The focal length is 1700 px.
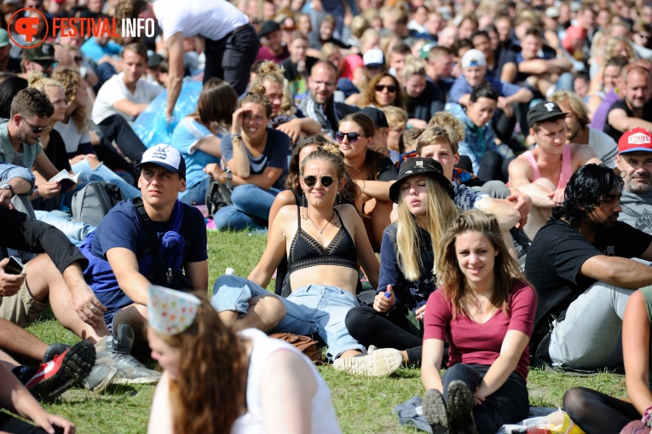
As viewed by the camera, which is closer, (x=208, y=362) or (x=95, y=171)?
(x=208, y=362)

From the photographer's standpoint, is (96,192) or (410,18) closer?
(96,192)

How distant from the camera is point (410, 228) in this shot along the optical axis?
34.3 ft

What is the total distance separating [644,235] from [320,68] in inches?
339

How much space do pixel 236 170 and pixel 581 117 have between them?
3.39 meters

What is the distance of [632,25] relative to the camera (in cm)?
3700

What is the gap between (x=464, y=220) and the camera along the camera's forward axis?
8367mm

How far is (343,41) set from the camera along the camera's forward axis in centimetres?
3359

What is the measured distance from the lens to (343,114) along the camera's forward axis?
1925cm

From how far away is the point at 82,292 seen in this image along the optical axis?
8.93 m

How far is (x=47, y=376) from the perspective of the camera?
8.23 m

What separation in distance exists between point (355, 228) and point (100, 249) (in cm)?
208

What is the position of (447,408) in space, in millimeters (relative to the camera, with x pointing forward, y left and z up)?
(7277, -517, -819)

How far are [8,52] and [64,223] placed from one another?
802 centimetres

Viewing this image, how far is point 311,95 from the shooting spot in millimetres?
19469

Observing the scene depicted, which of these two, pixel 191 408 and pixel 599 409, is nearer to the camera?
pixel 191 408

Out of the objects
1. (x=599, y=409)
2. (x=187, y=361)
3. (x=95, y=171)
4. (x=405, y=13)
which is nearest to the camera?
(x=187, y=361)

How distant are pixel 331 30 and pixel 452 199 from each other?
1908cm

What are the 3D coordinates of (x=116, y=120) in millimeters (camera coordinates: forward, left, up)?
(18969, 2334, 1072)

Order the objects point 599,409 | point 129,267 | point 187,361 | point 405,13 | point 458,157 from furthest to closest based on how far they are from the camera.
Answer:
1. point 405,13
2. point 458,157
3. point 129,267
4. point 599,409
5. point 187,361

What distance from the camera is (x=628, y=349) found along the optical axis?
7.50 meters

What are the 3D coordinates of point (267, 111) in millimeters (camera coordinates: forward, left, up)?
(16297, 562, 1011)

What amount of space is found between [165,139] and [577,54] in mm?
14977
